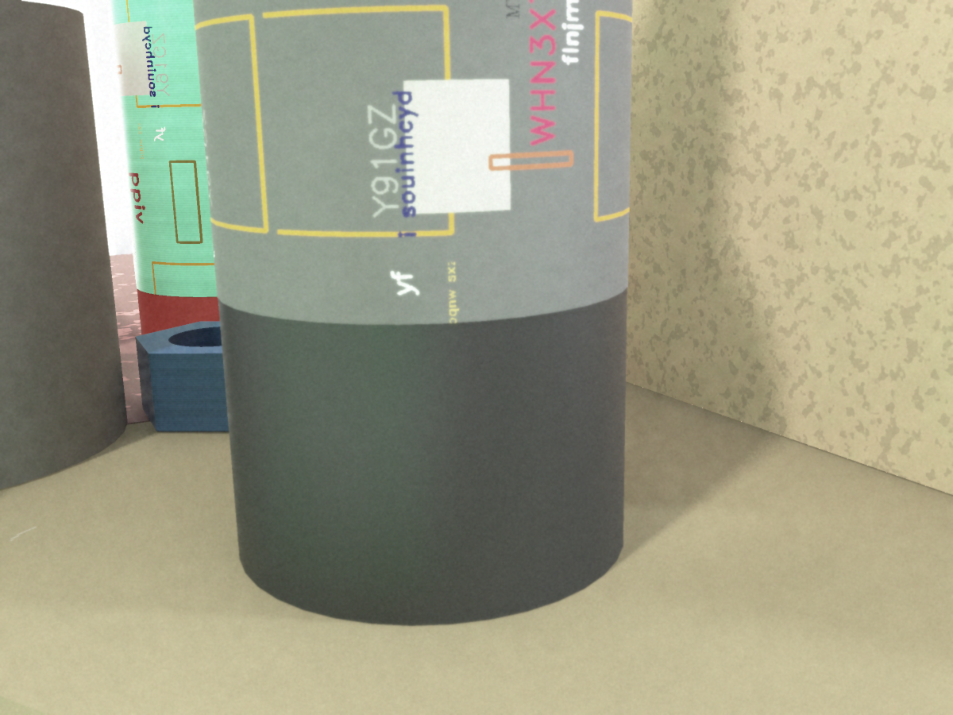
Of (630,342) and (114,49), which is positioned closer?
(630,342)

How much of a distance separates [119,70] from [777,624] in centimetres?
23.2

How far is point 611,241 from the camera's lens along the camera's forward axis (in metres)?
0.135

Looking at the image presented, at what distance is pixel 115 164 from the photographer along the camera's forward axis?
4952mm

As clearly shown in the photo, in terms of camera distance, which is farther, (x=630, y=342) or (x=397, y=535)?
(x=630, y=342)

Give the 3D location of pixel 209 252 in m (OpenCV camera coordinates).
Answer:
(-0.074, -0.029, 0.280)

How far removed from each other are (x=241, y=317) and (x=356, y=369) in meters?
0.020

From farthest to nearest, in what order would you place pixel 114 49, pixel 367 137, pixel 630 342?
pixel 114 49 → pixel 630 342 → pixel 367 137

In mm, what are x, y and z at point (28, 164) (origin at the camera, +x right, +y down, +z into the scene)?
(-79, -34, 179)

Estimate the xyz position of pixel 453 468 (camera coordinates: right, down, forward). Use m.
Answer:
(-0.003, 0.014, 0.127)

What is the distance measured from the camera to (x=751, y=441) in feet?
0.659

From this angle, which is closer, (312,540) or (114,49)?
(312,540)

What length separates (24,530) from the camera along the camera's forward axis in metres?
0.165

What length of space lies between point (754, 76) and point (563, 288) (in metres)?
0.093

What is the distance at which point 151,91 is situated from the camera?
272mm

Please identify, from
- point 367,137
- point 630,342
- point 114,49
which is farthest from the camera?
point 114,49

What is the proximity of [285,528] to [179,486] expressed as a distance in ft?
0.181

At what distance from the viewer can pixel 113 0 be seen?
0.274 meters

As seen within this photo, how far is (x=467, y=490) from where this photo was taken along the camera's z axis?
0.128 metres

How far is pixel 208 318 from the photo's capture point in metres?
0.284

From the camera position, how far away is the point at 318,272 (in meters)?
0.123

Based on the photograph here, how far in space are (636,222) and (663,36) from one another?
0.041 meters
